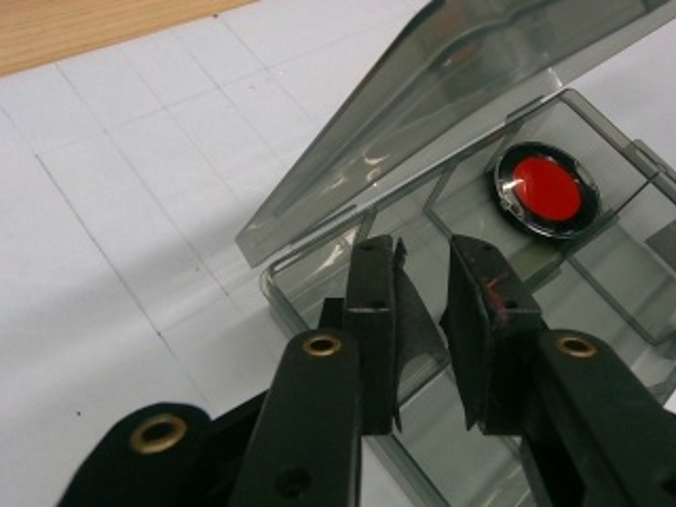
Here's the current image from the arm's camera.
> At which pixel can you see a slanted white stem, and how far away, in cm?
not visible
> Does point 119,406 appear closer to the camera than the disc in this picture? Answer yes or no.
yes
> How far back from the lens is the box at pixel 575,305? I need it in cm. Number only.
22.2
